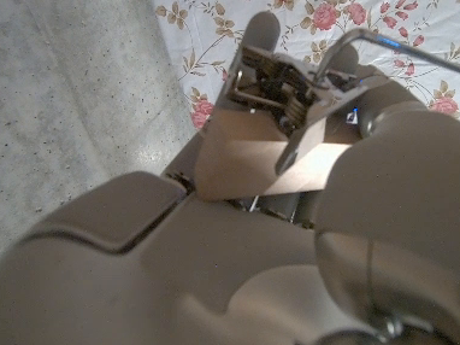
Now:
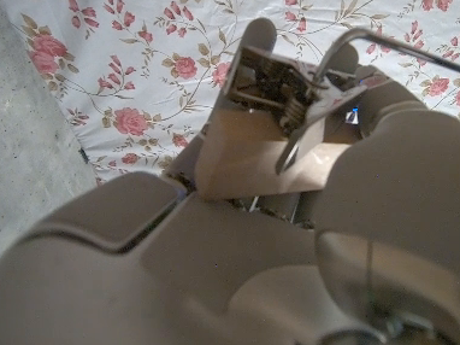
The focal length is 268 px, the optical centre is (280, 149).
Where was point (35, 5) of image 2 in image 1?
[201, 80]
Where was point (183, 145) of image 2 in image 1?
hidden
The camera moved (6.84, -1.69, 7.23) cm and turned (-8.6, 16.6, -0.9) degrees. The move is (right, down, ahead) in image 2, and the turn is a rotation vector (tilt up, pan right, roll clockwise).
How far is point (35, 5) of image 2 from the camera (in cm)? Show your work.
Match in image 1: (201, 80)
Lens distortion: small, but non-square pixels can throw off triangulation
Estimated depth ~ 49.0 cm
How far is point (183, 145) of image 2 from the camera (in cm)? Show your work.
Match in image 1: hidden, so can't triangulate
Estimated depth ~ 72.8 cm
